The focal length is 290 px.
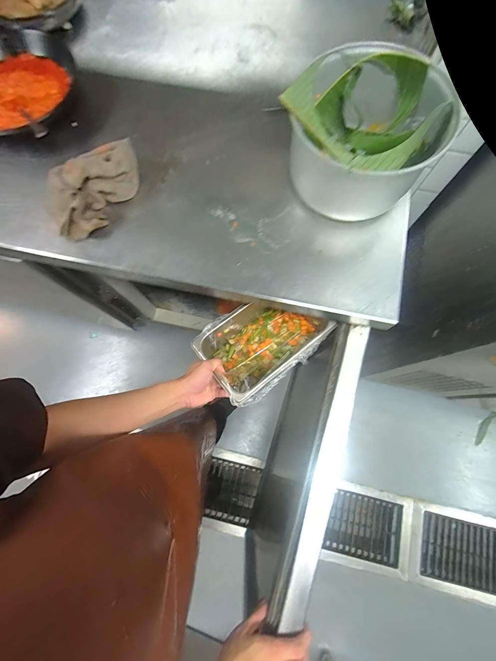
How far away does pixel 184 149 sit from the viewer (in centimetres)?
54.8

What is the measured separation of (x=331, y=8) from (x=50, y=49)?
651 mm

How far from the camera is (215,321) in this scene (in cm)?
58.8

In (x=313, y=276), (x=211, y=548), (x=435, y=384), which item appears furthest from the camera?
(x=211, y=548)

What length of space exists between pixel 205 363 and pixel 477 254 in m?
0.618

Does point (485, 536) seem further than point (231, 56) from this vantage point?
Yes

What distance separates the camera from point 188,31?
63.0 cm

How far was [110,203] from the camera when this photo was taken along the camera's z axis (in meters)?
0.520

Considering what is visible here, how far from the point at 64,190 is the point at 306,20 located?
673 mm

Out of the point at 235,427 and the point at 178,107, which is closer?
the point at 178,107

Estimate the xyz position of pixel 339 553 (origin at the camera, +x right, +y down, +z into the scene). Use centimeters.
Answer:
(36.2, 88.2, 112.8)

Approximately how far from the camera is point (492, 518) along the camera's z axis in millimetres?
1164

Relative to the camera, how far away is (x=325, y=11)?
684 millimetres

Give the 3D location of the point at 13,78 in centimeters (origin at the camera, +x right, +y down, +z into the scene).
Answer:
(-46.4, -49.9, 56.3)

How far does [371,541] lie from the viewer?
44.79 inches

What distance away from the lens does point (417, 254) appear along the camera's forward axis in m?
0.918

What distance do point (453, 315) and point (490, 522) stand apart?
1082mm

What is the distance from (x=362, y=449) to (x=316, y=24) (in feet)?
4.595

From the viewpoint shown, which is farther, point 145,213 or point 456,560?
point 456,560

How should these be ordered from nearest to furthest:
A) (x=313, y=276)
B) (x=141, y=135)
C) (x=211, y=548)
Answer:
(x=313, y=276) → (x=141, y=135) → (x=211, y=548)

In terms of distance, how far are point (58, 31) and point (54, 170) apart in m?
0.420

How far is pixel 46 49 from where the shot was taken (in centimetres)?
55.8

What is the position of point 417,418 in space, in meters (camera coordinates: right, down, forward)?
(0.734, 0.384, 1.236)
